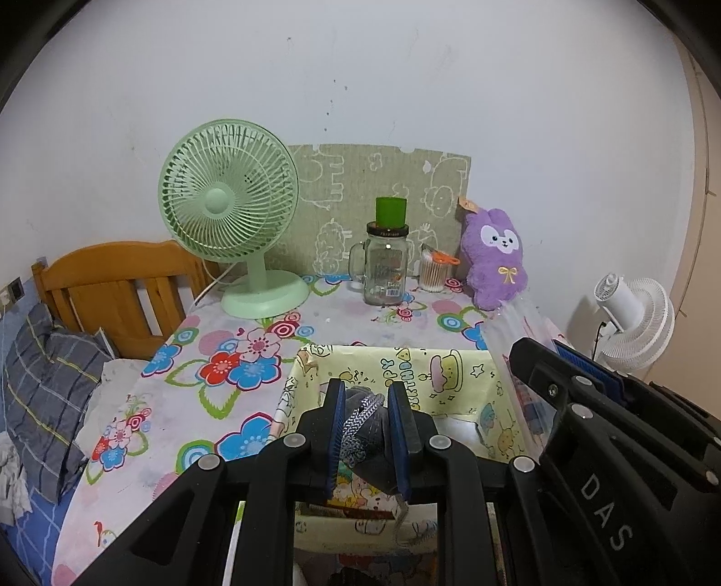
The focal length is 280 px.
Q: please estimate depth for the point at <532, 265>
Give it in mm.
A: Approximately 616 millimetres
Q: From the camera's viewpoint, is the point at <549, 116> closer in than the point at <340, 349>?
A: No
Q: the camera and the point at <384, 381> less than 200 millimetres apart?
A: No
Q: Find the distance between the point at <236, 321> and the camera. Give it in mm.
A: Approximately 438 millimetres
